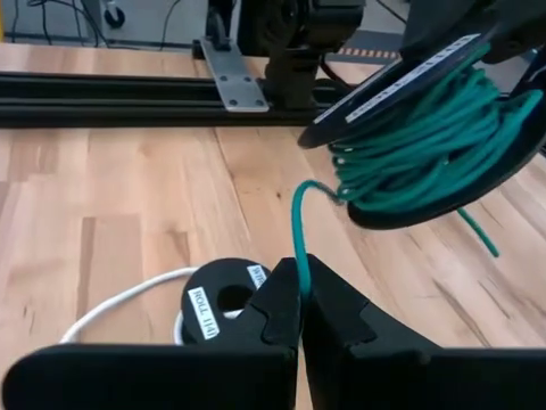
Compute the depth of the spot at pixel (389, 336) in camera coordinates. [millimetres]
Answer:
61 millimetres
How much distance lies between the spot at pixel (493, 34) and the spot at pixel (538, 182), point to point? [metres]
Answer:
0.432 metres
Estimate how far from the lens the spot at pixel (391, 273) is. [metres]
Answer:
0.313 metres
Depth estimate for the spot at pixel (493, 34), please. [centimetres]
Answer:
12.4 centimetres
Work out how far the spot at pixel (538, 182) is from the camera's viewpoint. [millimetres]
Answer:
467 millimetres
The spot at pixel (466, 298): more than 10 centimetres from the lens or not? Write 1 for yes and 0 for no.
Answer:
1
